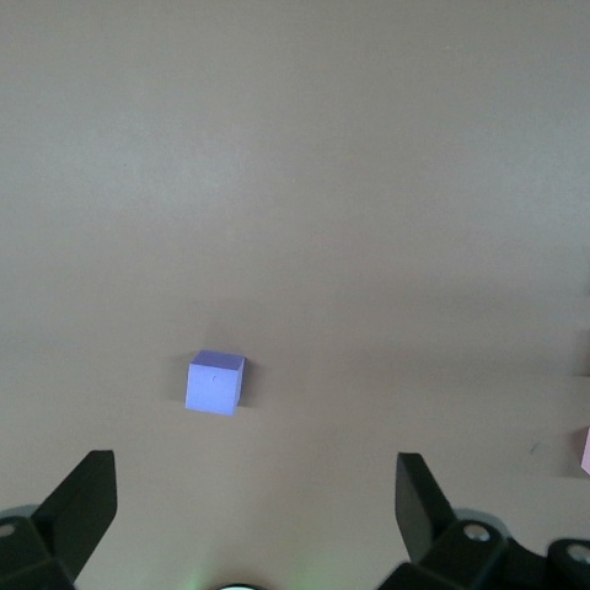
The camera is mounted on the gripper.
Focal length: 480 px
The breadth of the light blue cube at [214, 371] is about 6 cm.
